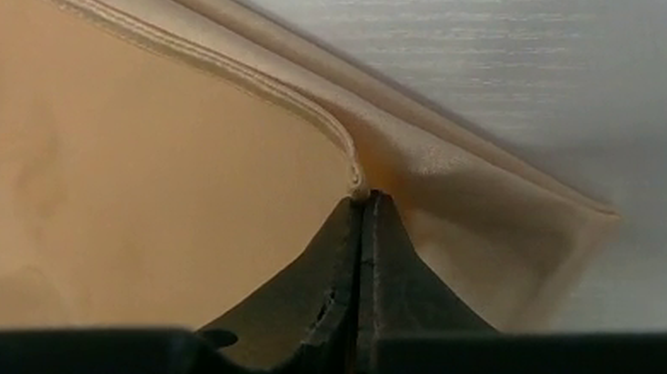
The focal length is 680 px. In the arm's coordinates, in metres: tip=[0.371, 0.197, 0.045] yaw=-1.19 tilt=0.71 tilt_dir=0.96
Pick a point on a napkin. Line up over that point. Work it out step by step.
Napkin: pixel (81, 137)
Going straight down, the gripper lands at: (392, 190)
Offset right in the picture ≈ -0.103 m
Offset up in the picture ≈ 0.000 m
Picture right, in the arm's axes = (cos(yaw), sin(yaw)) = (cos(-1.19), sin(-1.19)) = (0.372, -0.928)
Picture up, in the arm's axes = (-sin(yaw), cos(yaw)) = (0.928, 0.372)
Move = offset right × picture right + offset up × picture up = -0.103 × (0.372, -0.928) + 0.000 × (0.928, 0.372) = (-0.038, 0.096) m
Goal = tip + move = (0.371, 0.197) + (-0.038, 0.096) = (0.333, 0.293) m
Length of the move = √((-0.038)² + 0.096²) = 0.103 m
Lined up to begin with (within 0.02 m)? 0.103 ≥ 0.02, so no
